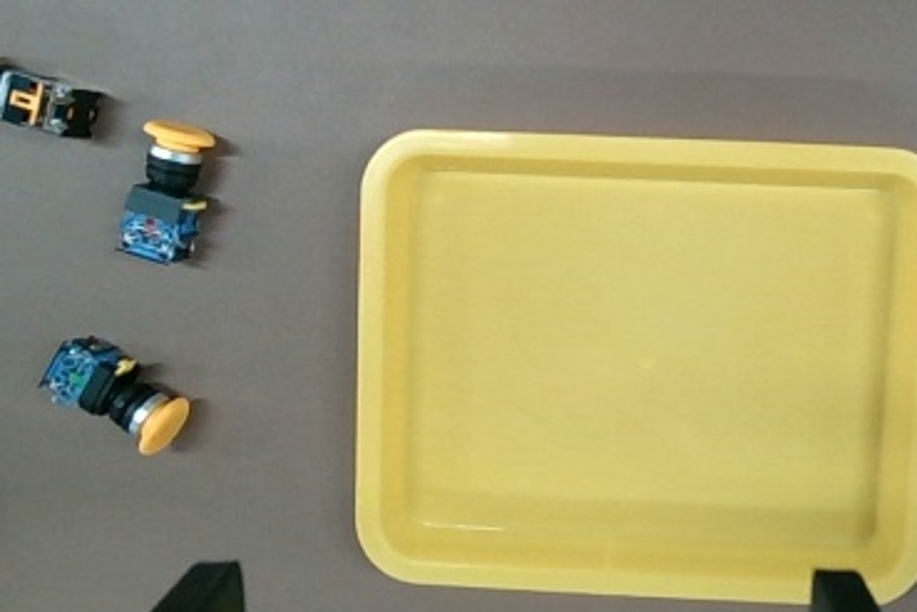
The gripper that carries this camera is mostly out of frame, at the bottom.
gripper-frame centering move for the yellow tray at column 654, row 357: 46 millimeters right, then 56 millimeters down
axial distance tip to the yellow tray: 407 millimeters
